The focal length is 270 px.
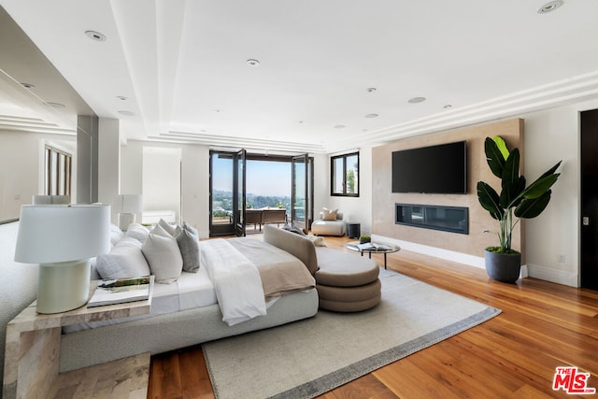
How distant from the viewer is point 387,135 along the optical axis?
250 inches

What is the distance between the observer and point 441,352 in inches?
88.3

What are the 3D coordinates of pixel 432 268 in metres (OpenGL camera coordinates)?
(2.26, -1.18, -4.59)

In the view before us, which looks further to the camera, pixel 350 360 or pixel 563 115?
pixel 563 115

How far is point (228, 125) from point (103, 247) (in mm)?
4659

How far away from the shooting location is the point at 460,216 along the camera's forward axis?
5.03 meters

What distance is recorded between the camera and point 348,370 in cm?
201

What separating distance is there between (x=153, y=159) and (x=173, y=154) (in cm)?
57

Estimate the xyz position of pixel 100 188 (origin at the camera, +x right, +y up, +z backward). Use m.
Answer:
(-3.20, 0.18, -4.36)

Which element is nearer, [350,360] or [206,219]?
[350,360]

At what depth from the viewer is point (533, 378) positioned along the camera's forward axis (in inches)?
76.1

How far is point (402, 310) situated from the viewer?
2996 mm

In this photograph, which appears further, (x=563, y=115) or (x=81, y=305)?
(x=563, y=115)

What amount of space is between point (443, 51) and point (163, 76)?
3.09 meters

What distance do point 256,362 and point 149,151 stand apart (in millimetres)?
7700

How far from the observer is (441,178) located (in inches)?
205

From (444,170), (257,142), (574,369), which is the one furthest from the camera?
(257,142)

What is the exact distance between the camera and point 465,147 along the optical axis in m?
4.82

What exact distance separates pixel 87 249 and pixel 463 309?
3.50 m

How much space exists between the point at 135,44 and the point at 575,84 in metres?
5.01

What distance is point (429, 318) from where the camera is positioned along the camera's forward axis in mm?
2826

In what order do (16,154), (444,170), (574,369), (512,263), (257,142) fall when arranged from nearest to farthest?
(16,154)
(574,369)
(512,263)
(444,170)
(257,142)

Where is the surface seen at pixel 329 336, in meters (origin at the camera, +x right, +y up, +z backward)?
(0.28, -1.25, -2.46)
